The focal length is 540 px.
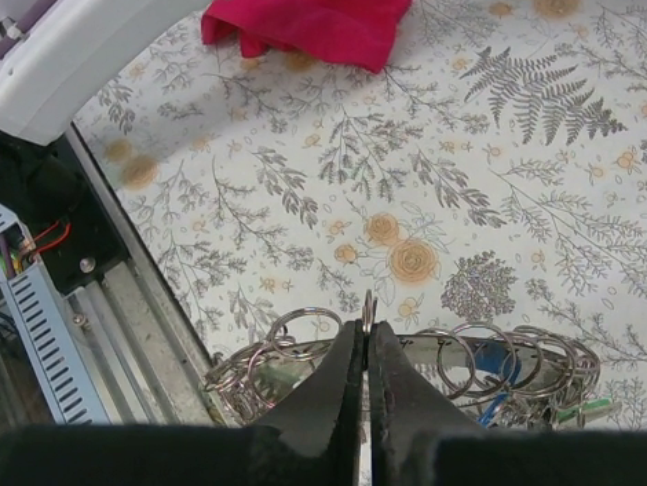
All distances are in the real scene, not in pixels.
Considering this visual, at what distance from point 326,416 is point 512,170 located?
0.424 meters

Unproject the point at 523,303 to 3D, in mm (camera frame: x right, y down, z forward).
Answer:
(157, 47, 409)

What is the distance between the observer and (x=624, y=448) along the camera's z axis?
0.031 meters

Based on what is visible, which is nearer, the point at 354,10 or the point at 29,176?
the point at 29,176

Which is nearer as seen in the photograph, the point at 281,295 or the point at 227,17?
the point at 281,295

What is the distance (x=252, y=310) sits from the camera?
1.509 ft

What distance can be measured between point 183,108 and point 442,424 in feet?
1.811

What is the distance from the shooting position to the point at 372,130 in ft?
1.678

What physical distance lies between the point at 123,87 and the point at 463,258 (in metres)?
0.416

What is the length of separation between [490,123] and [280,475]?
0.493 meters

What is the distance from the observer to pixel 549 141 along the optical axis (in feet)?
1.523

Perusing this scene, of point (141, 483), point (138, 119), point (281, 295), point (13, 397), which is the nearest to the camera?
point (141, 483)

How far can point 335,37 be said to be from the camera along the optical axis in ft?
1.770

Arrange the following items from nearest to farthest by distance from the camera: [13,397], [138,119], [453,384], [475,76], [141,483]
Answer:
[141,483] → [453,384] → [475,76] → [138,119] → [13,397]

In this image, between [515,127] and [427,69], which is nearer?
[515,127]

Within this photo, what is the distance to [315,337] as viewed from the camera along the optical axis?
0.436 metres

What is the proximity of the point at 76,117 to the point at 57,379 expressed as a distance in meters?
0.286

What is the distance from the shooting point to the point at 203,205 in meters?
0.518

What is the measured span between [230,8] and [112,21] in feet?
0.598

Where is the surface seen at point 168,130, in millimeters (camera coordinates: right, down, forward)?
(-157, -115, 569)

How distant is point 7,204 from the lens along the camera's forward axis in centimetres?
48.7

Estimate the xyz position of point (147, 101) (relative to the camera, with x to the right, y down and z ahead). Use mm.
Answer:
(-184, -150, 593)

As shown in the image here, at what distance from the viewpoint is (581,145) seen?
455 mm
